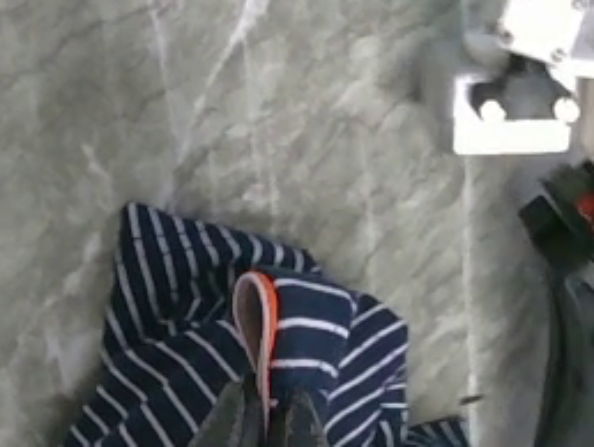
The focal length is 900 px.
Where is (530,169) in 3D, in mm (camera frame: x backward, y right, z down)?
(-323, 83, -19)

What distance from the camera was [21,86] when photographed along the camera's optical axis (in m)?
0.23

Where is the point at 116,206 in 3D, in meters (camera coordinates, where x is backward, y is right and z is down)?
(-0.251, -0.050, -0.004)

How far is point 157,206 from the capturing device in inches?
10.12

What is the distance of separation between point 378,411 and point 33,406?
0.335 ft

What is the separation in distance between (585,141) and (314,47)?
8.4cm

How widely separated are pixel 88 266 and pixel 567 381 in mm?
150

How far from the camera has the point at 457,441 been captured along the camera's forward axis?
317 millimetres

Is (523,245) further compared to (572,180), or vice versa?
(523,245)

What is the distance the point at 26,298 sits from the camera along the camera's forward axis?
24.2 centimetres

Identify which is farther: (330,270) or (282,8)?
(330,270)

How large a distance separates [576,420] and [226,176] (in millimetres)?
134

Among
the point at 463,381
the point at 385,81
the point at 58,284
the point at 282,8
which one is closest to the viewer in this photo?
the point at 58,284

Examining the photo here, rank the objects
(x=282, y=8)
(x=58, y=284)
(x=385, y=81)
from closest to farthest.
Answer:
(x=58, y=284)
(x=282, y=8)
(x=385, y=81)

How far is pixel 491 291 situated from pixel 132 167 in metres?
0.14

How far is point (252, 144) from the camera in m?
0.27

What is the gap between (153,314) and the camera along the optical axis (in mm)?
251

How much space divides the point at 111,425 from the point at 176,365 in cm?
2.5

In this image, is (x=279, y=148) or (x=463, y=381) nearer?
(x=279, y=148)

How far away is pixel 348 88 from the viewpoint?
0.924 ft

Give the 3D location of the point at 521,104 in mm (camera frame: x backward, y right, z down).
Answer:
(-244, 60, -31)

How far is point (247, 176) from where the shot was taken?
0.27 metres

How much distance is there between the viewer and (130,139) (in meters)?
0.25
